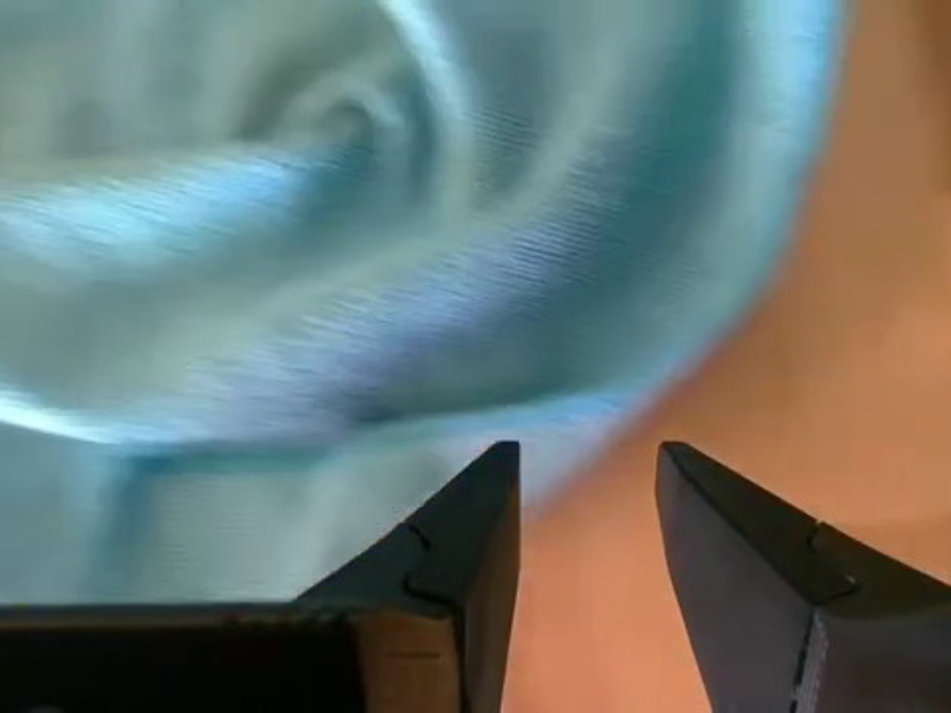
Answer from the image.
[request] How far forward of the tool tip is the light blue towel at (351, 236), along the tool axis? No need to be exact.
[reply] Measured along the approach axis, the fingertips are short of the light blue towel at (351, 236) by 6 cm.
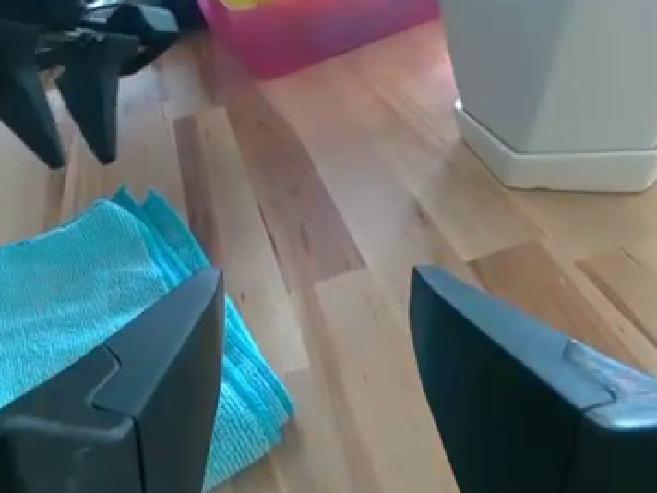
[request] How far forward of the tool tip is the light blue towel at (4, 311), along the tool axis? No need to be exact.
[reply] Measured along the approach axis, the fingertips are short of the light blue towel at (4, 311) by 19 cm.
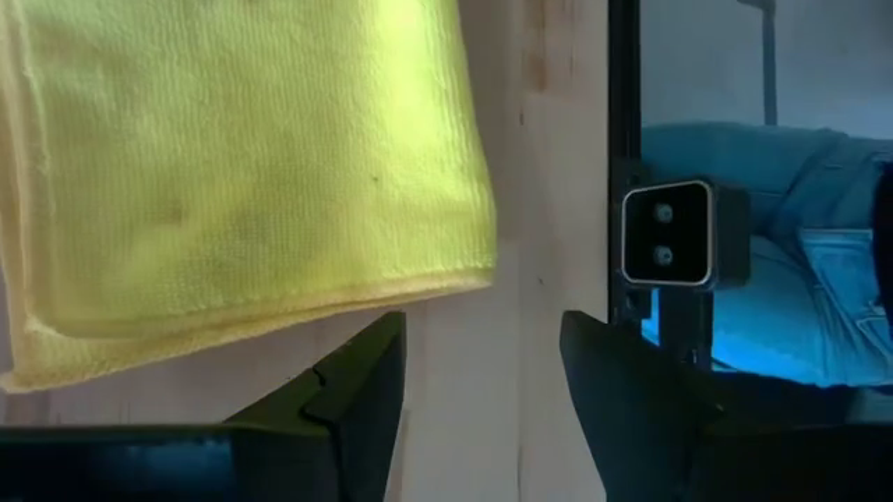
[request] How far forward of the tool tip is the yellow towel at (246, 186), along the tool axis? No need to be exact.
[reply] Measured along the approach axis, the fingertips are short of the yellow towel at (246, 186) by 5 cm.
